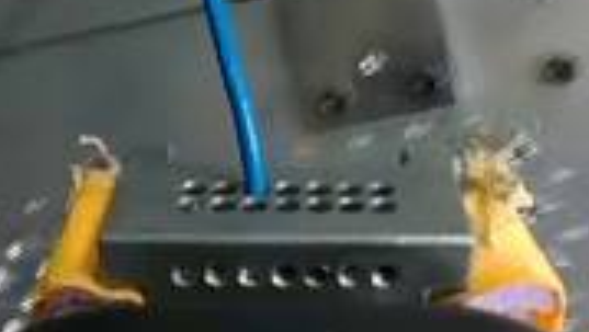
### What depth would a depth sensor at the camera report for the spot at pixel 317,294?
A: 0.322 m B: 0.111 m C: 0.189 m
B: 0.111 m

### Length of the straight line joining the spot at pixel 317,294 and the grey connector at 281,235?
0.008 m

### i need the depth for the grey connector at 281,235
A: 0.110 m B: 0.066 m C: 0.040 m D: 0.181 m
A: 0.110 m

